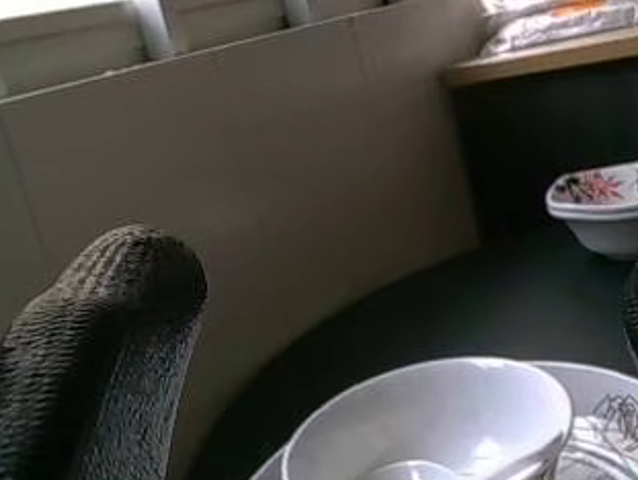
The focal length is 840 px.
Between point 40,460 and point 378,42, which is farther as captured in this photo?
point 378,42

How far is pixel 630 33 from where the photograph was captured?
2.658 feet

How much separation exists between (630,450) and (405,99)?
0.550 metres

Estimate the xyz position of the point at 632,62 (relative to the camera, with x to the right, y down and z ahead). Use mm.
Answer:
(317, -179, 820)

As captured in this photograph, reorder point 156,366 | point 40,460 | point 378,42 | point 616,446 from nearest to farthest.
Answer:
1. point 40,460
2. point 156,366
3. point 616,446
4. point 378,42

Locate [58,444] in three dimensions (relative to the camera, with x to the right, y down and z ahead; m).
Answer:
(-0.020, 0.016, 0.068)

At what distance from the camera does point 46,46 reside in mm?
652

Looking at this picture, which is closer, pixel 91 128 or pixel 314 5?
pixel 91 128

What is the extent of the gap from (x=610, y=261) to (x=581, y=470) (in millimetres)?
354

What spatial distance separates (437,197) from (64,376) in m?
0.858

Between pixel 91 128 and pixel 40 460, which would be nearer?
pixel 40 460

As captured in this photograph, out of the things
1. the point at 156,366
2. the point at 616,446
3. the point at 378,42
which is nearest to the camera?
the point at 156,366

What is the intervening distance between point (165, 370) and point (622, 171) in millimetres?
739

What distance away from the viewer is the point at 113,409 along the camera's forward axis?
7.6 cm

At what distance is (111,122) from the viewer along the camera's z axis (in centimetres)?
58.3

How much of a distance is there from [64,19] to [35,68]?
53 mm

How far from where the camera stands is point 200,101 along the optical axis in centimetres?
65.4

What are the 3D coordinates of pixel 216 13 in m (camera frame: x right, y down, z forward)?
(-0.099, -0.219, 0.801)

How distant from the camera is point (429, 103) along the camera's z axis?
2.977 ft

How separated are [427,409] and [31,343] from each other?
37.9 cm

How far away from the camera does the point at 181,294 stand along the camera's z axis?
0.100 meters

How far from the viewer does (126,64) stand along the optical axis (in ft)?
2.320

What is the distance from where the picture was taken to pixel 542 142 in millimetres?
896
